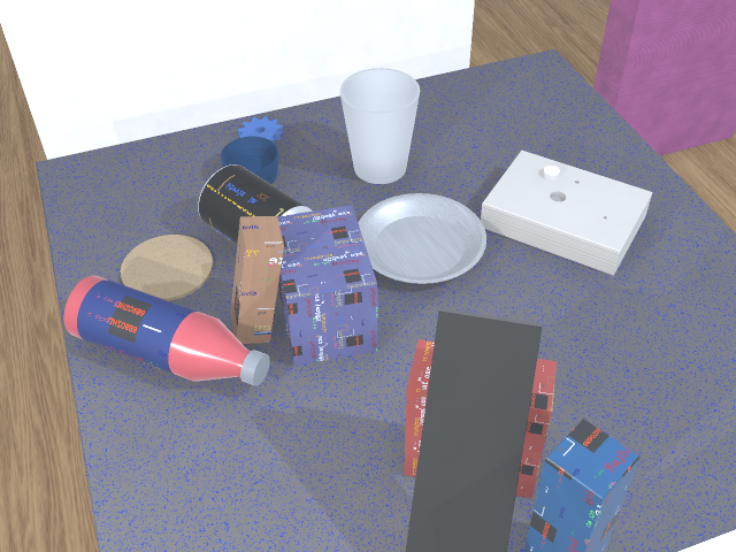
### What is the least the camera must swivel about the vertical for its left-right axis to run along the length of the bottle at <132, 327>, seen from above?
25°.

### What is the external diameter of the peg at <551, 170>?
0.02 m.

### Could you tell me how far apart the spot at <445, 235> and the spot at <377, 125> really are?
0.14 m.

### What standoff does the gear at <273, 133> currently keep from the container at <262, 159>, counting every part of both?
0.02 m.

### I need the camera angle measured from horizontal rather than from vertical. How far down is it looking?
45°.

